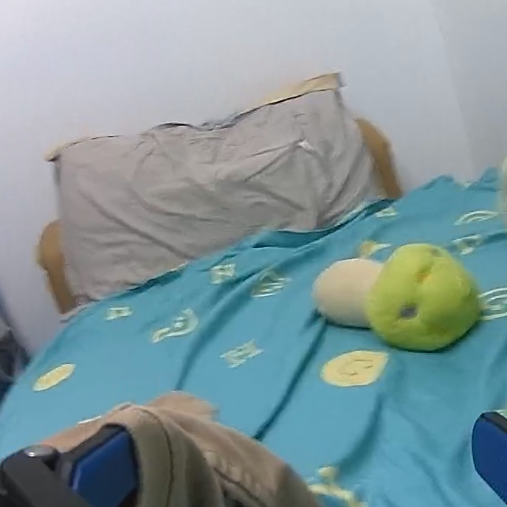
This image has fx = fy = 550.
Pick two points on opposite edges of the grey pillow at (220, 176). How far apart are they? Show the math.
Physical size ≈ 68.0 cm
Opposite edges: (61, 228), (360, 132)
Size in pixels = sqrt((360 - 61)^2 + (228 - 132)^2) = 314 px
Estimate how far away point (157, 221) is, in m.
1.068
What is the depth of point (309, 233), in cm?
104.8
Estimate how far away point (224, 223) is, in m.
1.086
